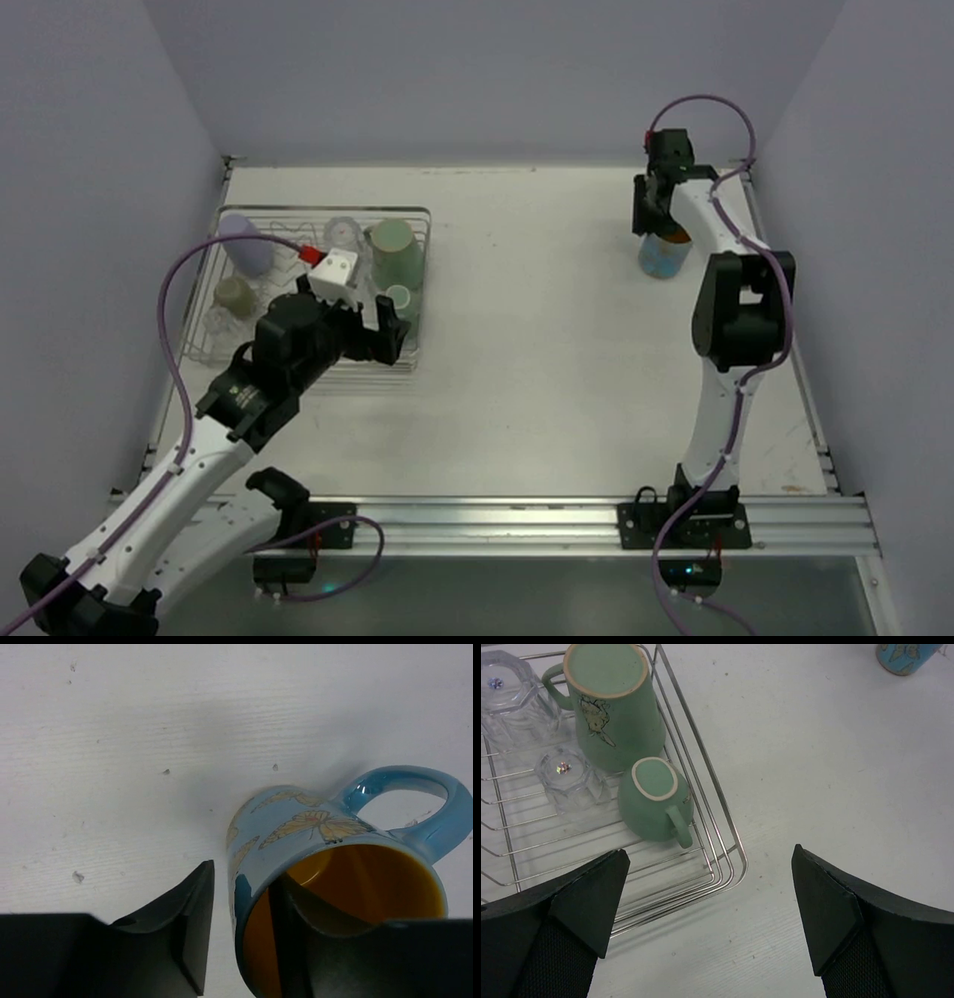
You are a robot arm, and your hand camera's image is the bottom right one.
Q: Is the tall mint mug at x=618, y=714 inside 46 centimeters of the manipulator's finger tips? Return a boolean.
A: True
